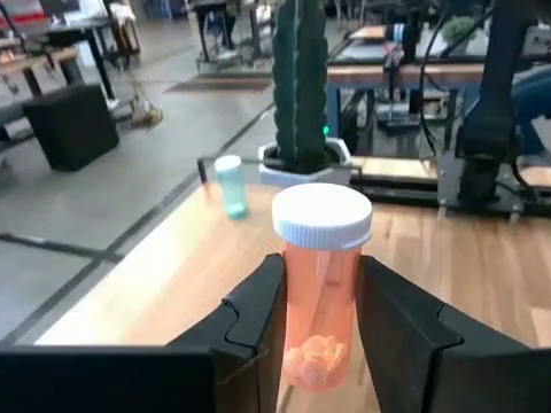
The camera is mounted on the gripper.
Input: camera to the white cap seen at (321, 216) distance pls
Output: 9.4 centimeters
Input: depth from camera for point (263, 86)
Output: 471.1 centimeters
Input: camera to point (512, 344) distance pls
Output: 5.9 centimeters
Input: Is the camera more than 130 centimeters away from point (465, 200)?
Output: no
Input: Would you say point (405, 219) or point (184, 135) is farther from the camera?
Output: point (184, 135)
